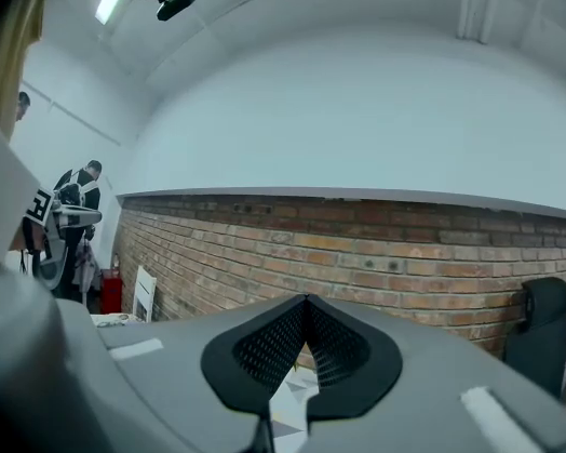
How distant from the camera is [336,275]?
555mm

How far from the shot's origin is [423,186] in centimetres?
35.8

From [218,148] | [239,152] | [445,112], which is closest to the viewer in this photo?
[445,112]

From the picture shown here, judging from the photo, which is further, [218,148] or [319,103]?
[218,148]

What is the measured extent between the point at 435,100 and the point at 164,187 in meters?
1.54

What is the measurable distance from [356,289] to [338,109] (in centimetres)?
69.9

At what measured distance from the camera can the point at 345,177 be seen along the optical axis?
47.2 centimetres

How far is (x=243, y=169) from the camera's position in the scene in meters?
0.67

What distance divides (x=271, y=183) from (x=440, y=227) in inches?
25.33

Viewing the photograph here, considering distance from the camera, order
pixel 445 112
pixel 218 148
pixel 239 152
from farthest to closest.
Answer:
pixel 218 148, pixel 239 152, pixel 445 112

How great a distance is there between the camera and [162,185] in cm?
99.9

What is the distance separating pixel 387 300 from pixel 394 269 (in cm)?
10.8

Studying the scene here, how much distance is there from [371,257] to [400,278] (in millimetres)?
126

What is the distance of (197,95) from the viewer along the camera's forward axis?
119.4cm

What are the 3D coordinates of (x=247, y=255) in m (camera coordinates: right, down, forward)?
(-0.160, 0.132, 0.736)

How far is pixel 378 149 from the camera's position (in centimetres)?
43.9

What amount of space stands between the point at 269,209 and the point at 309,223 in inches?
8.05

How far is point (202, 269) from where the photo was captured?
2.773ft

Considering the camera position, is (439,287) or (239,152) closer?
(439,287)

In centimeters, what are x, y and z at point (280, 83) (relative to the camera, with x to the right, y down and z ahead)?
(-4.4, -79.6, 73.0)

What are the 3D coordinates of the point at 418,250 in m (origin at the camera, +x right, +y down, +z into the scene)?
(0.463, 0.090, 0.442)

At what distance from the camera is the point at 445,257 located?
391 mm

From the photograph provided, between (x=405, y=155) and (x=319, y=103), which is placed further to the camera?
(x=319, y=103)
